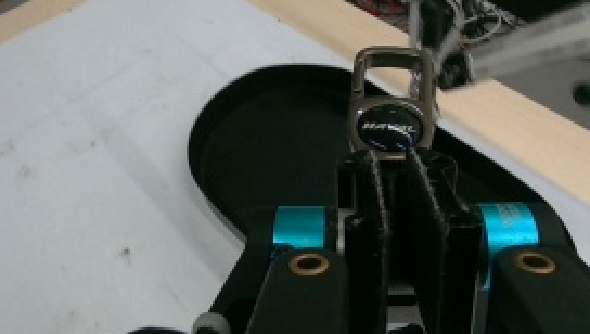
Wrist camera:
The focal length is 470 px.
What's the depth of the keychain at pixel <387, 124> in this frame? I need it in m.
About 0.130 m.

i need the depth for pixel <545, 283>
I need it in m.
I'd estimate 0.063 m.

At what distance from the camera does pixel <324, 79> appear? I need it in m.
Depth: 0.391 m.

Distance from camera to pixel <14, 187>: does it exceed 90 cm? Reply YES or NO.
NO.

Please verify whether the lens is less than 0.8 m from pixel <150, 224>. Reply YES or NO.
YES.

